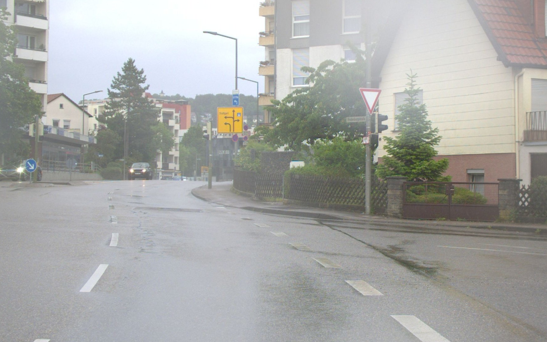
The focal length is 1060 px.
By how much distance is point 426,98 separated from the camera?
34.9 m

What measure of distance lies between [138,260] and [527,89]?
59.2 feet

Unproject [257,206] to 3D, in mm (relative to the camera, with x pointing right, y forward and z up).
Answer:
(-486, 32888, -1089)

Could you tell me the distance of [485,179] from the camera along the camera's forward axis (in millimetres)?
32484

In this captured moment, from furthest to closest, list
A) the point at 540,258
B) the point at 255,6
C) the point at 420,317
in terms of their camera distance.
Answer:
the point at 255,6, the point at 540,258, the point at 420,317

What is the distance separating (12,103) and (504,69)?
50894 mm

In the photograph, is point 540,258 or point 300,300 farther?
point 540,258

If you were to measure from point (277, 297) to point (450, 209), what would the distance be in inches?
668

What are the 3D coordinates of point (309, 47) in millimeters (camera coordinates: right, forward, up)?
(2102, 62608, 7251)

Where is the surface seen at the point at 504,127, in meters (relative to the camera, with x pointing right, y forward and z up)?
(6.80, 31.21, 1.26)

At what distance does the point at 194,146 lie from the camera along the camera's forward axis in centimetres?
6046

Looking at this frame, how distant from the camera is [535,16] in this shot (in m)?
31.8

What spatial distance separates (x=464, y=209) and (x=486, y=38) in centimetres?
666

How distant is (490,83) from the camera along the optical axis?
31851mm

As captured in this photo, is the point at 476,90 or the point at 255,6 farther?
the point at 255,6

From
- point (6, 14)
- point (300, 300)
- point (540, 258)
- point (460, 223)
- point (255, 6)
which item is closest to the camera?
point (300, 300)

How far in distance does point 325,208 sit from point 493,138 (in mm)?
5450

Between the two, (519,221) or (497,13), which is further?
(497,13)

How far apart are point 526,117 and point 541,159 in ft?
4.26

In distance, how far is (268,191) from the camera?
37.8 meters

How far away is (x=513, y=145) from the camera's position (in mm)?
30877

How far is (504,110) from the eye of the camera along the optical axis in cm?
3124

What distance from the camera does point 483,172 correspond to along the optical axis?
106 feet
